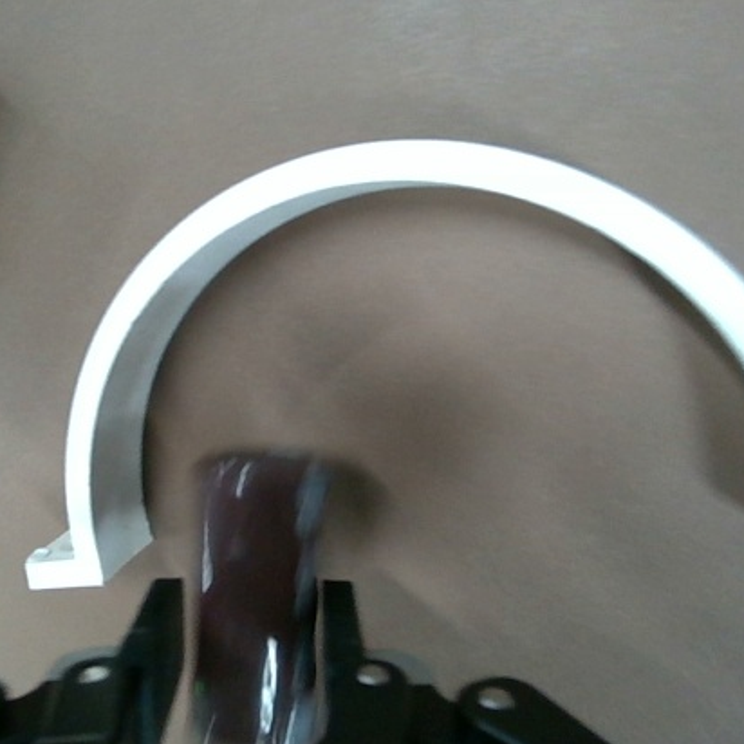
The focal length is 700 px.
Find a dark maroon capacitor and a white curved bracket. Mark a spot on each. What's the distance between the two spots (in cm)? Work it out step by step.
Dark maroon capacitor: pixel (264, 499), depth ≈ 14.3 cm
White curved bracket: pixel (109, 533), depth ≈ 18.0 cm
Gap across the image ≈ 4.4 cm
Depth gap = 18.0 − 14.3 = 3.7 cm
Total distance = √(gap across the image² + depth gap²) = √(4.4² + 3.7²) = 5.7 cm
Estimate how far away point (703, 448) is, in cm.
14.0
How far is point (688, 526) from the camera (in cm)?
14.5
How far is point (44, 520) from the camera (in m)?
0.211
